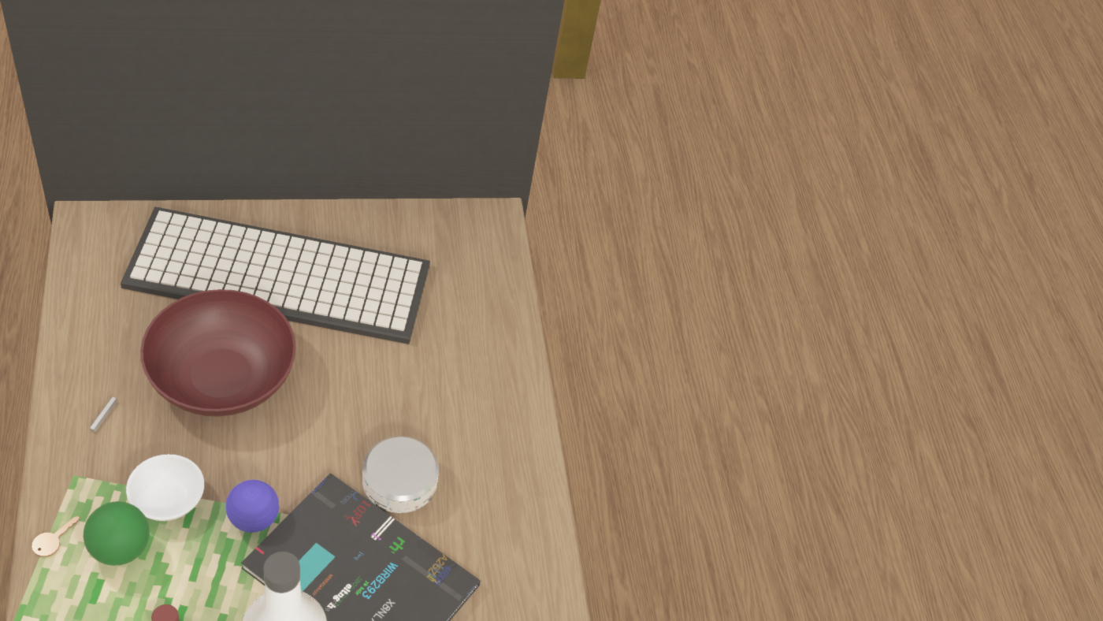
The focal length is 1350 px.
Q1. Distance of the spot at (449, 441) from camera < 3.2 meters?
A1. Yes.

Q2. Tell me by how much the spot at (735, 370) is farther from the camera than the bowl at (165, 487). Answer in metres.
A2. Around 1.13 meters.

Q3. Between the keyboard at (280, 273) and the spot at (878, 134), which is nearer the lens?
A3. The keyboard at (280, 273).

Q4. Please estimate how far the ball at (116, 533) lies from the keyboard at (280, 273). Answer in metres.
A4. Around 0.42 meters.

Q5. In this picture, how far from the camera is the ball at (116, 533) in metres?
A5. Around 1.39 meters.

Q6. Find the distance between the spot at (540, 294) and the camera. Answer in metres.
A6. Around 2.68 meters.

Q7. What distance is the spot at (166, 331) from the camera at in metres?
A7. Around 1.59 meters.

Q8. Guess how far the spot at (388, 236) is from the lens. Answer in metres.
A8. Around 1.77 meters.

